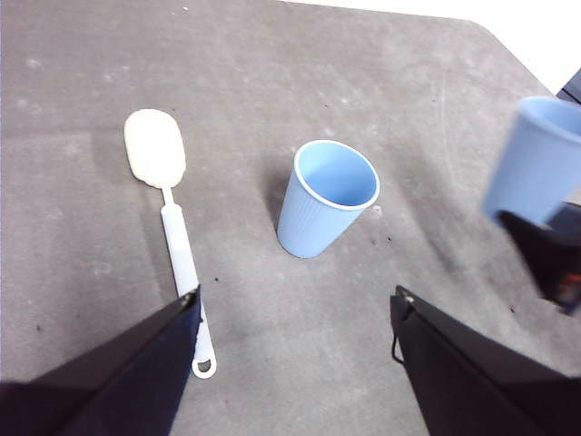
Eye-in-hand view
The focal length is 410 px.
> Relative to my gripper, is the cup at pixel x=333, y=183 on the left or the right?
Right.
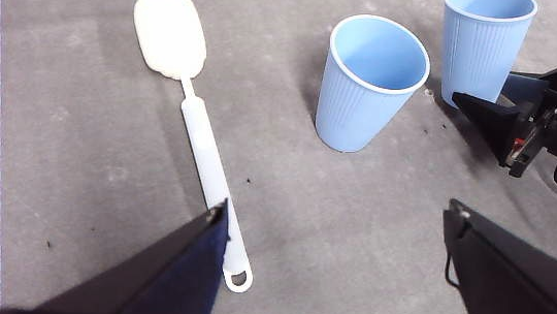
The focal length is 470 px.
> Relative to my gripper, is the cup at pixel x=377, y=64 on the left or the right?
Right.
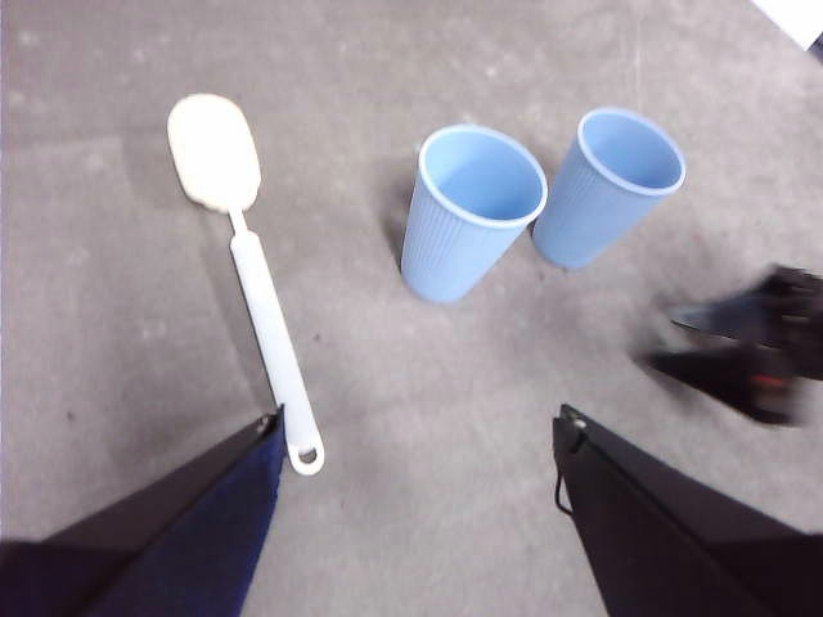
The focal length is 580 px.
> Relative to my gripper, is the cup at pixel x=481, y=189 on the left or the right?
Right.
